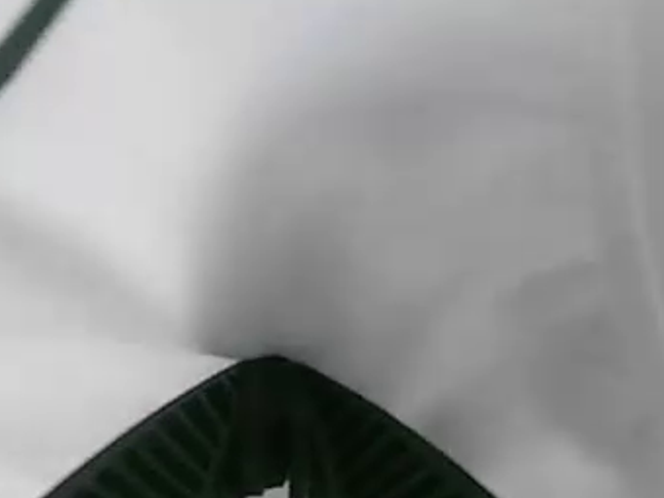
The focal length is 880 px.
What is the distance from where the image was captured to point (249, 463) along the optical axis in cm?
11.7

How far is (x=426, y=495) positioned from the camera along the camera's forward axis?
10.1 cm

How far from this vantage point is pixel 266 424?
119 mm

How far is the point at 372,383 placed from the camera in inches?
5.23

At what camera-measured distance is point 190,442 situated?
0.110 m
